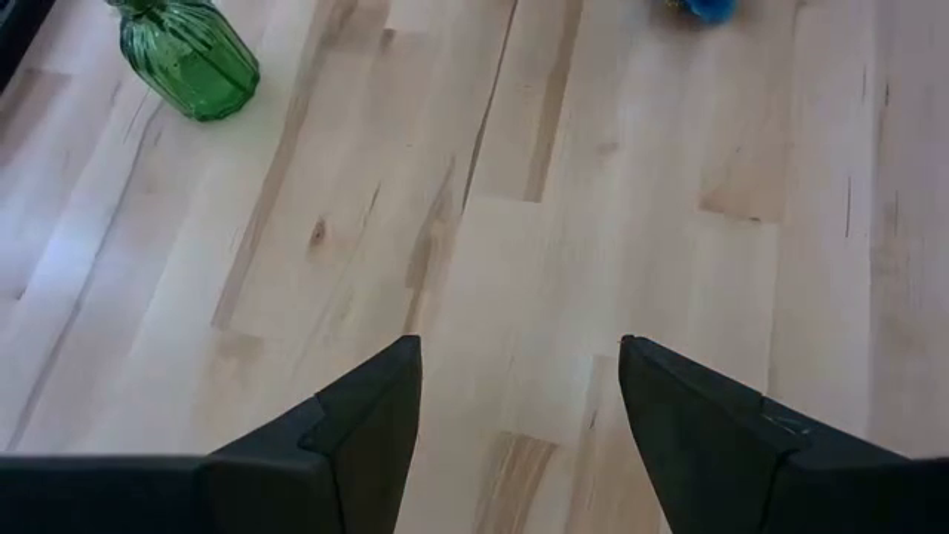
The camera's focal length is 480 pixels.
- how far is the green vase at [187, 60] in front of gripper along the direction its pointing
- 213 mm
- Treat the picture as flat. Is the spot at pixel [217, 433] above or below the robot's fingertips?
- below
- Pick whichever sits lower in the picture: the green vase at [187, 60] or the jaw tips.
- the jaw tips
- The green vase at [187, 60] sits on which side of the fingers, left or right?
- left
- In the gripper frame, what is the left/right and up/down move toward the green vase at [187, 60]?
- left 185 mm; up 77 mm
